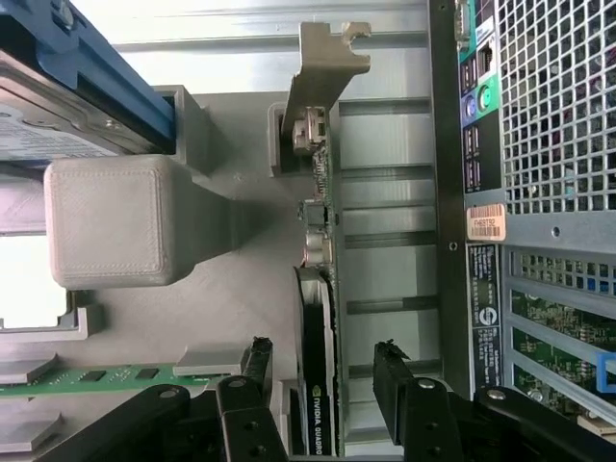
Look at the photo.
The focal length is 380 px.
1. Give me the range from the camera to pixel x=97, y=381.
Depth: 200 mm.
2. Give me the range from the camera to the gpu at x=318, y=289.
Depth: 149 mm.
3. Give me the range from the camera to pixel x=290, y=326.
Depth: 224 mm.
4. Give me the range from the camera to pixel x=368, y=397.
Depth: 232 mm.
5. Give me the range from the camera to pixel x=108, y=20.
Depth: 220 mm.
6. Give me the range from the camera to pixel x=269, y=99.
Depth: 220 mm.
